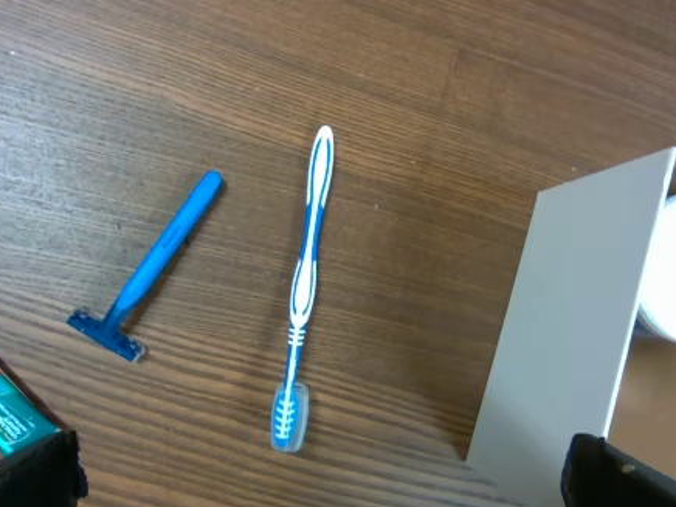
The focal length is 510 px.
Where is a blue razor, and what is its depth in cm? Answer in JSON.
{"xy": [101, 331], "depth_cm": 26.4}
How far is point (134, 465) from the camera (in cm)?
27.6
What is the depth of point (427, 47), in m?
0.319
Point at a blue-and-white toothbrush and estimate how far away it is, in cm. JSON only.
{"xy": [290, 403], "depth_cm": 27.3}
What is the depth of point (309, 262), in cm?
29.0
